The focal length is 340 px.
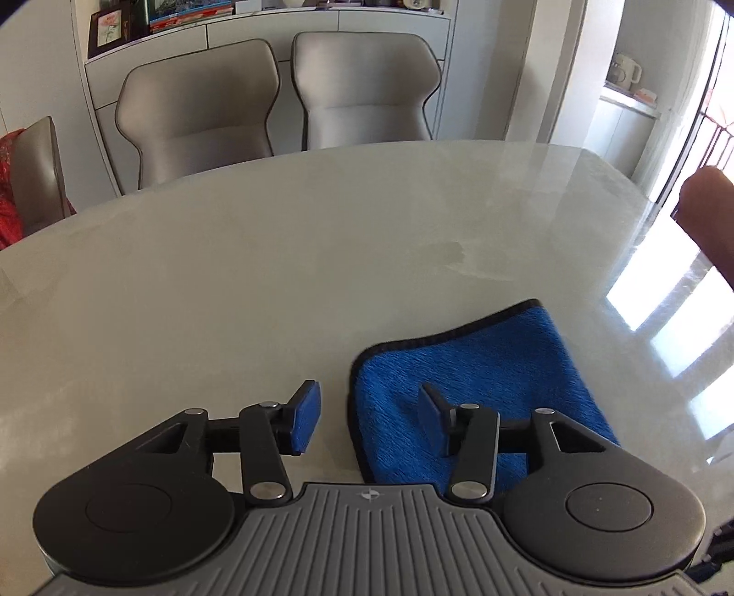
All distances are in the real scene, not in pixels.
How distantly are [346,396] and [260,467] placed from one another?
0.506 feet

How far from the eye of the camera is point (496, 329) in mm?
233

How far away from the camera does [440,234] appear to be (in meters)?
0.33

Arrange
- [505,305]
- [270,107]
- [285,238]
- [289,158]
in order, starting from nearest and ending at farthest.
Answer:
[505,305], [285,238], [289,158], [270,107]

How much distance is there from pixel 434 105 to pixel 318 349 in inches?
49.53

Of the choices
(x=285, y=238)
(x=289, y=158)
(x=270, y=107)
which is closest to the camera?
(x=285, y=238)

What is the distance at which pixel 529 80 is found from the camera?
1.07m

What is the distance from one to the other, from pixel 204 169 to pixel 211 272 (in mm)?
712

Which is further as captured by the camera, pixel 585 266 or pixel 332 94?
pixel 332 94

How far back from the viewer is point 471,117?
1.22m

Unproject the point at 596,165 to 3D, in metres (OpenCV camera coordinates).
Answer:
(0.466, -0.300, 0.536)

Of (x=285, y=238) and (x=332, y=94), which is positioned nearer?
(x=285, y=238)

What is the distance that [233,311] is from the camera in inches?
10.14

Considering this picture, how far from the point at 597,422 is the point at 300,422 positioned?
0.654ft

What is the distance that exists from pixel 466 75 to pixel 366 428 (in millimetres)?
1375

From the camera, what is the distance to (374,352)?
0.22 m

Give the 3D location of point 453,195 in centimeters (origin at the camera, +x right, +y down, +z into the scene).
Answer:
(10.1, -13.9, 38.2)

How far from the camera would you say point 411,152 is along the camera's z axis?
44.9 centimetres

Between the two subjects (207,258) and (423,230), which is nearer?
(207,258)

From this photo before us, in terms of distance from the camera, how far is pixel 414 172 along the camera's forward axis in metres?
0.41

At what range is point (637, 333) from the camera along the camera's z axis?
0.27 meters

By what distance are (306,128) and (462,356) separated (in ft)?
2.89

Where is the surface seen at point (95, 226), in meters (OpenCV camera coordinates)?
(-0.350, -0.110, 0.324)
